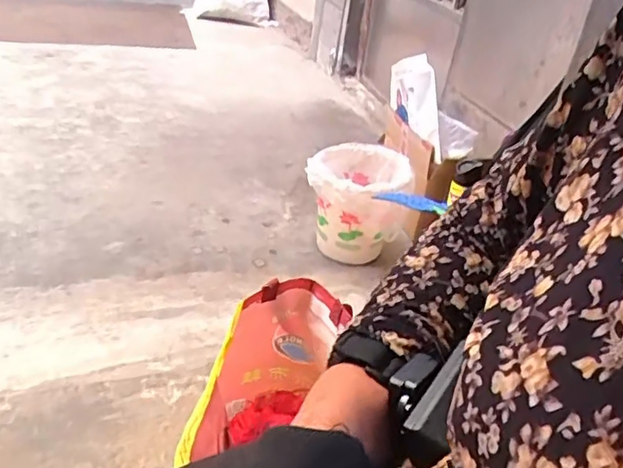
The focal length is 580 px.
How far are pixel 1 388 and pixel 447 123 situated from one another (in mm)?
1058

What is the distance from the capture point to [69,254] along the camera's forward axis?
4.451ft

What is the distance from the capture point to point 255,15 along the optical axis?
2539 mm

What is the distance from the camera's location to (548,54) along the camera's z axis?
1269 millimetres

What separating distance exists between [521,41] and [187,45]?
62.14 inches

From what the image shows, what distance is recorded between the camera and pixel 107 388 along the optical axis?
1.010m

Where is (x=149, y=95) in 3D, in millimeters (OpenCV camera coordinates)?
(-562, -481, 2013)

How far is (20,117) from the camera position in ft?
6.017

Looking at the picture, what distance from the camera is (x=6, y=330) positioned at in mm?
1117

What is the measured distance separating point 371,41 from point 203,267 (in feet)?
4.074

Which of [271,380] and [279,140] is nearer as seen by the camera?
[271,380]

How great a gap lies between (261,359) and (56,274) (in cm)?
64.9

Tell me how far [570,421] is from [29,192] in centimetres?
155.6

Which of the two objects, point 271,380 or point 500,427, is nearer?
point 500,427

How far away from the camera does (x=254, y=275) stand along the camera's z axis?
51.29 inches

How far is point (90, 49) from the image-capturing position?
2412 millimetres

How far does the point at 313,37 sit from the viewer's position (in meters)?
2.326

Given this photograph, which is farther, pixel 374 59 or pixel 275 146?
pixel 374 59

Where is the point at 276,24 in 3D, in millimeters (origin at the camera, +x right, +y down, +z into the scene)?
(-152, -908, 2516)

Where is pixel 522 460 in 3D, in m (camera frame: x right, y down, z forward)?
(0.071, 0.076, 0.196)

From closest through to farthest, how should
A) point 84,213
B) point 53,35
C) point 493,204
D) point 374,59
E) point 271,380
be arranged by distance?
point 493,204 < point 271,380 < point 84,213 < point 374,59 < point 53,35

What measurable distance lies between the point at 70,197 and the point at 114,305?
0.459m

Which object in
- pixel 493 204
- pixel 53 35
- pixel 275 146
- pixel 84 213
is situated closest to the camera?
pixel 493 204
